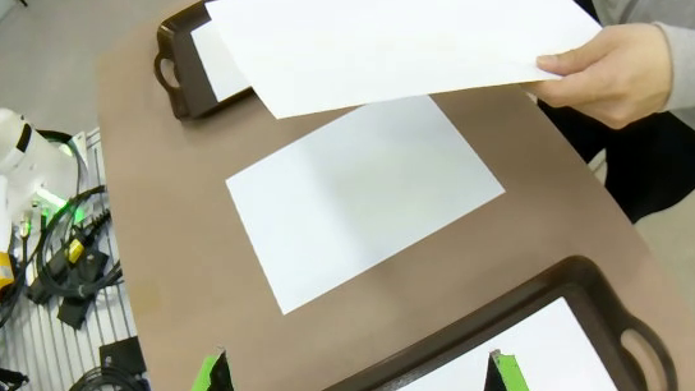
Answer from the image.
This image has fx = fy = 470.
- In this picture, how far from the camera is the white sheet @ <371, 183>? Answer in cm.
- About 49.9 cm.
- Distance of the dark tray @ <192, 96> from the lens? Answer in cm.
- About 60.8 cm.
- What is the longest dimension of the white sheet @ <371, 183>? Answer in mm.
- About 258 mm.
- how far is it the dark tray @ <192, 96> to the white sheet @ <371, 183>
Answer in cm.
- About 29.6 cm.
